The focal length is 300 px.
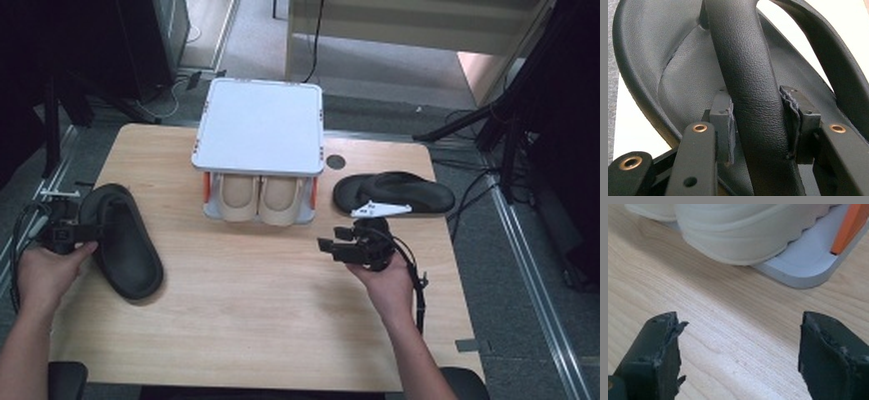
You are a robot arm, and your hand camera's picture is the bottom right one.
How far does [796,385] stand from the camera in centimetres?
17.7

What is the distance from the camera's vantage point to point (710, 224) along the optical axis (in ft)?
0.623

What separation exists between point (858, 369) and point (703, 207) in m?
0.145

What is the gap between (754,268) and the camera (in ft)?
0.767

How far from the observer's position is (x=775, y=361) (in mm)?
188

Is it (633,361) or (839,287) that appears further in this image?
(839,287)

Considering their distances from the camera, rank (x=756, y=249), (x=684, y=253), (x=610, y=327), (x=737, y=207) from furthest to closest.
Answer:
1. (x=684, y=253)
2. (x=610, y=327)
3. (x=756, y=249)
4. (x=737, y=207)

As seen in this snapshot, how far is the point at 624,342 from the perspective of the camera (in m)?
0.214

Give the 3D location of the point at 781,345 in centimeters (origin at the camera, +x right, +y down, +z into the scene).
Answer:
(2.7, 2.8, 19.4)

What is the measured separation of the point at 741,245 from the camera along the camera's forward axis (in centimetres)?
19.8

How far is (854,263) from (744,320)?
0.295 feet

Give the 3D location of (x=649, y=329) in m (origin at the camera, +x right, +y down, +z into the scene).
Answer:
(-0.027, 0.008, 0.088)

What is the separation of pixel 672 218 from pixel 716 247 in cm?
7.3

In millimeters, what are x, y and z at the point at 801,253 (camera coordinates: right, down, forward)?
(45, -34, 218)

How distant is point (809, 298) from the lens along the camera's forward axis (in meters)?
0.211

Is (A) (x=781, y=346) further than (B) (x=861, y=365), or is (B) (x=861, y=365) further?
(A) (x=781, y=346)

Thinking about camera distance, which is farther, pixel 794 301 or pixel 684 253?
pixel 684 253

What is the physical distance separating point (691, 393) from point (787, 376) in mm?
62

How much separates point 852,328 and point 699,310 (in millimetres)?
105

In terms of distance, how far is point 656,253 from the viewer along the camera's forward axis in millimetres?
262

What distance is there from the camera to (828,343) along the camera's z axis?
0.083 metres

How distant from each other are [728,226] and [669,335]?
0.383 feet

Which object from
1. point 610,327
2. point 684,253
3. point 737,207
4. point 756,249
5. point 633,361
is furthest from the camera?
point 684,253
